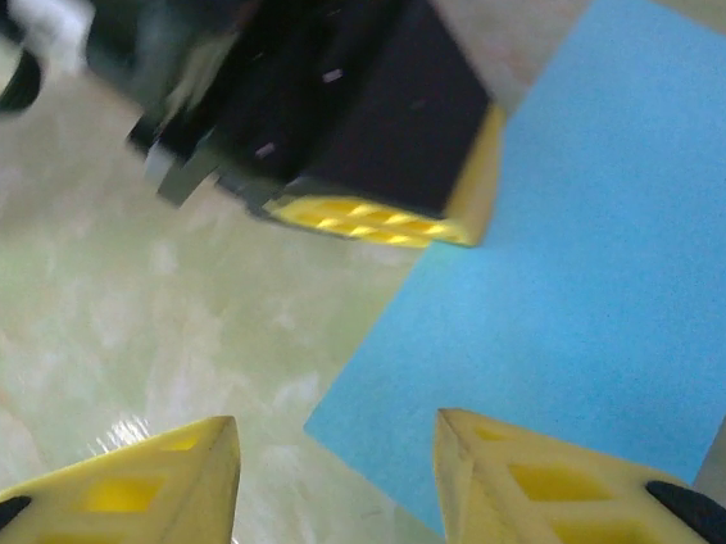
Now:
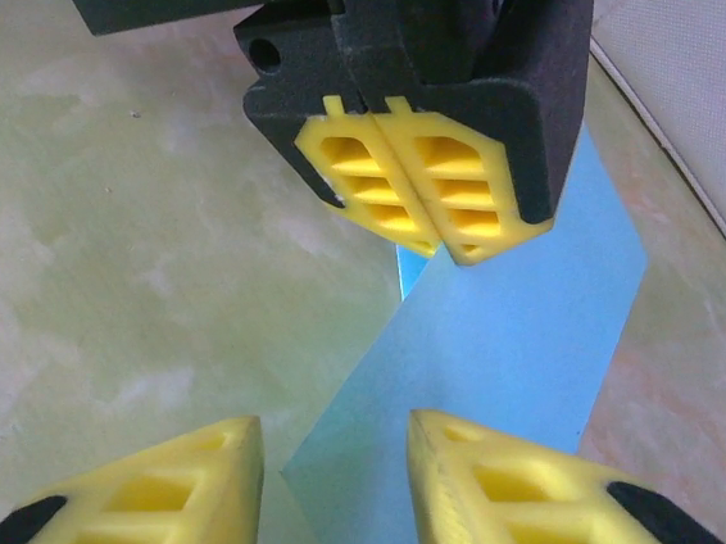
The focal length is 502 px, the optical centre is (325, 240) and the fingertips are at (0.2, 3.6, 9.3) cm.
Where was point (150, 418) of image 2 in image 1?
[297, 410]
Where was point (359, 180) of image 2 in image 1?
[341, 226]
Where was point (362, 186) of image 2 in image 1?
[348, 228]
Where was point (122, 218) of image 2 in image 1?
[255, 286]
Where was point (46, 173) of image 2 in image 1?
[210, 273]
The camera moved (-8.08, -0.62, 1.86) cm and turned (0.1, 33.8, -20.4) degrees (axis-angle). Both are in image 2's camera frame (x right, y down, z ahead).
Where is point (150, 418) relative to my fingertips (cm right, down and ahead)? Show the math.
Match in image 1: (297, 410)
Lens distortion: small
With the camera's turn undone = (297, 410) rotated by (-0.1, -33.8, 20.4) degrees = (-132, 371)
Parallax in x = -132 - 150 = -282 px
Pixels from centre = -132 - 325 = -457 px
Depth = (focal length * move right - pixels from centre * move ahead) / parallax = (502 * (-8.08) - (-457) * 1.86) / (-282) = (-4056.16 - (-850.02)) / (-282) = -3206.14 / (-282) = 11.4 cm
Right of the camera = (x - centre x) * depth / focal length = (150 - 325) * 11.4 / 502 = -4.0 cm
Down from the camera = (y - centre y) * depth / focal length = (418 - 240) * 11.4 / 502 = 4.0 cm
Offset = (right, down, depth) - fingertips = (-4.0, 4.0, 11.4) - (0.2, 3.6, 9.3) = (-4.2, 0.4, 2.1) cm
Would the fingertips close on that exact spot? no
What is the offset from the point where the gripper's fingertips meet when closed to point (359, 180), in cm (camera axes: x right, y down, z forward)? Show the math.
Match in image 1: (341, 226)
Lens distortion: small
With the camera's turn undone = (341, 226) rotated by (-0.1, -33.8, 20.4) degrees = (24, 172)
Parallax in x = 24 - 359 = -335 px
Pixels from centre = 24 - 325 = -301 px
Depth = (focal length * move right - pixels from centre * move ahead) / parallax = (502 * (-8.08) - (-301) * 1.86) / (-335) = (-4056.16 - (-559.86)) / (-335) = -3496.3 / (-335) = 10.4 cm
Right of the camera = (x - centre x) * depth / focal length = (359 - 325) * 10.4 / 502 = 0.7 cm
Down from the camera = (y - centre y) * depth / focal length = (180 - 240) * 10.4 / 502 = -1.2 cm
Offset = (right, down, depth) - fingertips = (0.7, -1.2, 10.4) - (0.2, 3.6, 9.3) = (0.5, -4.8, 1.1) cm
Would the fingertips close on that exact spot? no
